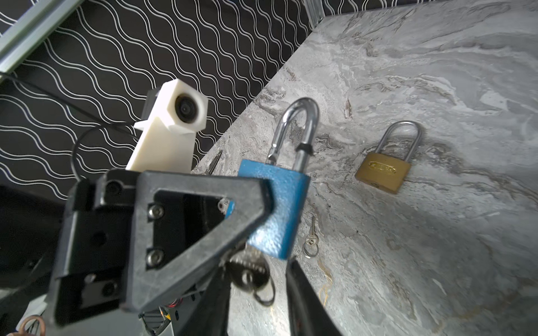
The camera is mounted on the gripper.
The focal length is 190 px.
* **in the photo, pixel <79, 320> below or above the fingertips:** below
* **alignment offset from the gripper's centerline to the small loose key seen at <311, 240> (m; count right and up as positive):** [+0.082, -0.139]
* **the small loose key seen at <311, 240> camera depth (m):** 0.286
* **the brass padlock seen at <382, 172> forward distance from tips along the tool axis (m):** 0.171
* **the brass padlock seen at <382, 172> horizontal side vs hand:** right
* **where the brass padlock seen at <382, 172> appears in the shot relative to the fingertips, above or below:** above
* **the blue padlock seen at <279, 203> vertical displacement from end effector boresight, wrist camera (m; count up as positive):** +0.038
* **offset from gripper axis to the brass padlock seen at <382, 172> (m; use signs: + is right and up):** [+0.178, -0.044]
